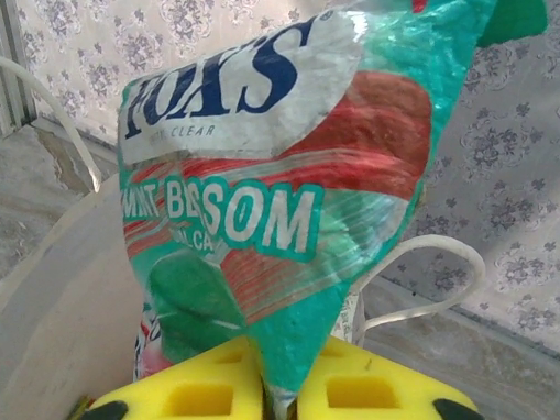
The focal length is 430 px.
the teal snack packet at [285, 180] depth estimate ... 0.07 m
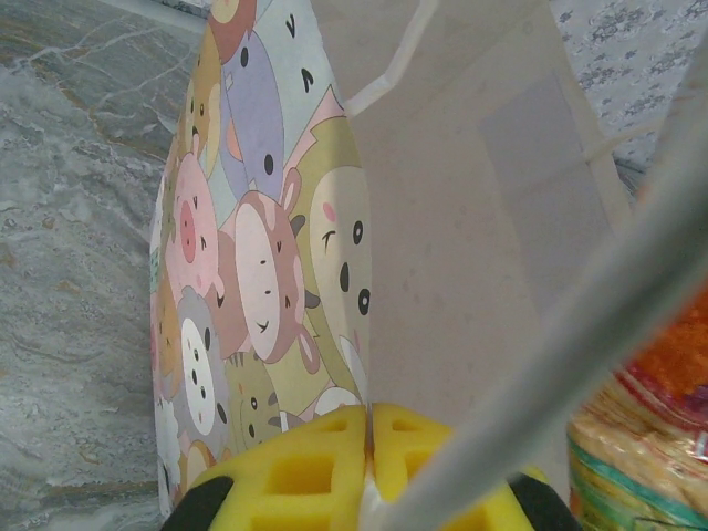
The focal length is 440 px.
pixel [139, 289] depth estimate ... 0.31 m
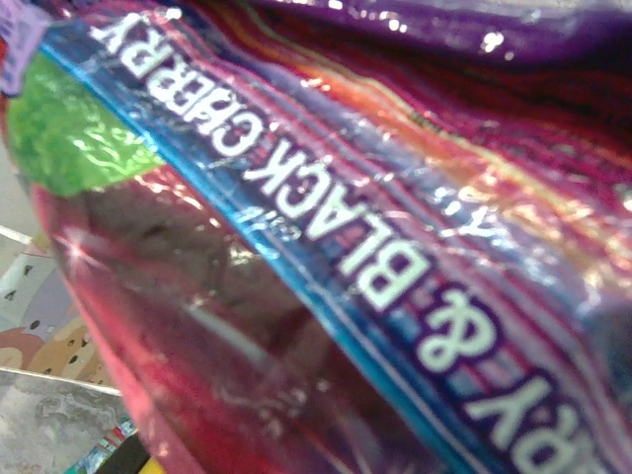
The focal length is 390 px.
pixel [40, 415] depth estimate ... 0.43 m
